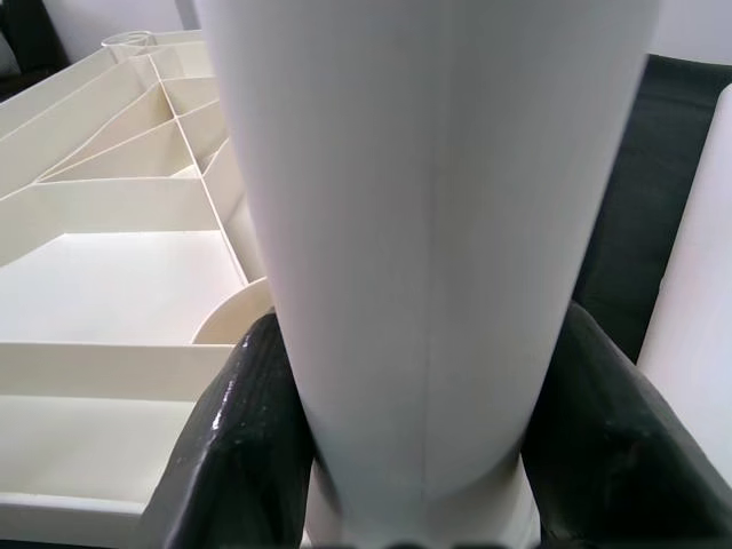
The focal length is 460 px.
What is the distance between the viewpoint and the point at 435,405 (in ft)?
0.18

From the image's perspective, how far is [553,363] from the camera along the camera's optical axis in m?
0.06

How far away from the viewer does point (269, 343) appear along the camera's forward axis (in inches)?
2.64

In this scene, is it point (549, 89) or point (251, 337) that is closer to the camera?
point (549, 89)

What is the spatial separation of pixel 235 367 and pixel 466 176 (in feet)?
0.13

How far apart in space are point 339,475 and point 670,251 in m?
0.27

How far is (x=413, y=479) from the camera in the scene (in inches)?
2.50

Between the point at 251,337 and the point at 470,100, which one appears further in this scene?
the point at 251,337

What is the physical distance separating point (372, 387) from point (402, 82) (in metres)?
0.04

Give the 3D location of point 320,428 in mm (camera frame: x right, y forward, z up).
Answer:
(-6, 64, -22)

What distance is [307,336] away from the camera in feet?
0.18

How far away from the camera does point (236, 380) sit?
0.06 metres

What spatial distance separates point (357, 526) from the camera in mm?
72

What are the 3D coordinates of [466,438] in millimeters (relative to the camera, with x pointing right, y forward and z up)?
(13, 60, -22)

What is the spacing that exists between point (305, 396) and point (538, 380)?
0.103ft

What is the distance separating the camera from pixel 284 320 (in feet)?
0.19

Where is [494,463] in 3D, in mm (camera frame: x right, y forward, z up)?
(18, 65, -28)

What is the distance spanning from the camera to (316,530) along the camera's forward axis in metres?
0.08

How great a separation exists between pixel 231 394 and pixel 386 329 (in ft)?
0.08
